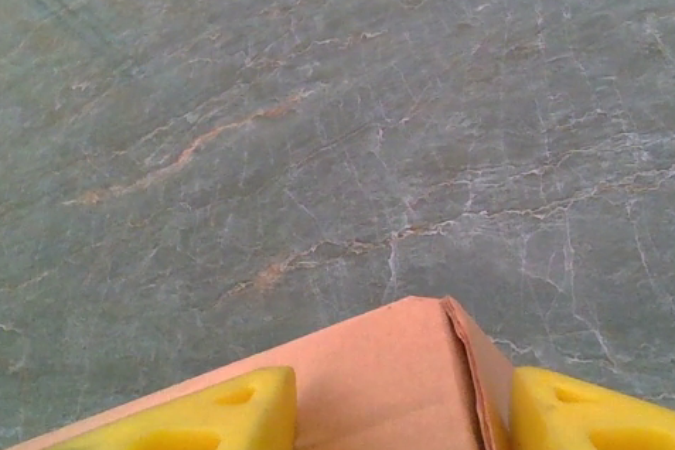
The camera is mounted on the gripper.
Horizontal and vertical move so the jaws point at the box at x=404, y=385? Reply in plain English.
Just 0.0 centimetres left and 0.4 centimetres up.
